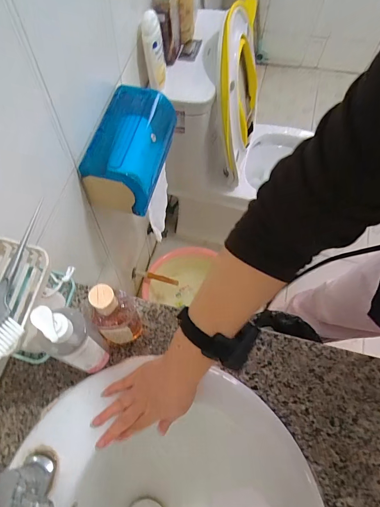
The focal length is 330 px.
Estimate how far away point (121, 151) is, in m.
0.627
